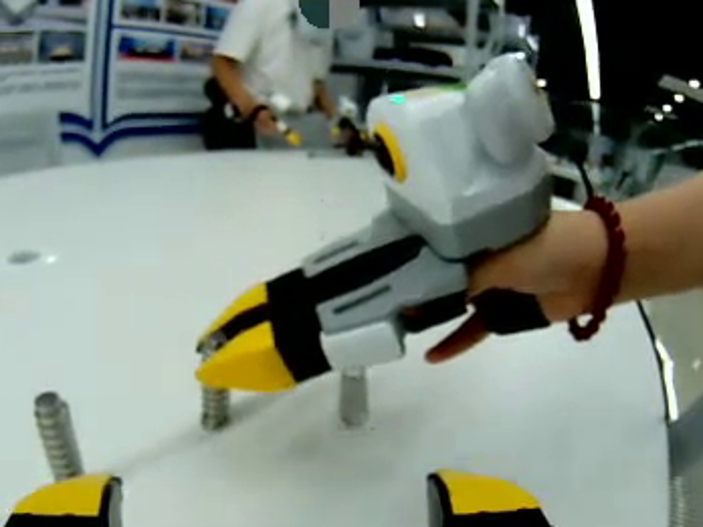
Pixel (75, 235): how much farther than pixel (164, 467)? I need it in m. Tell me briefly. The camera's distance to pixel (75, 235) is greater than its distance to pixel (164, 467) by 0.268 m.
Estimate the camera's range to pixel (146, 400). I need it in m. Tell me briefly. Pixel (146, 400) is at a depth of 0.224 m.
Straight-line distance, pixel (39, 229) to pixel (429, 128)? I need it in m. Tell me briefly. The Euclidean distance from pixel (39, 229) to pixel (429, 128) measures 0.526 m.
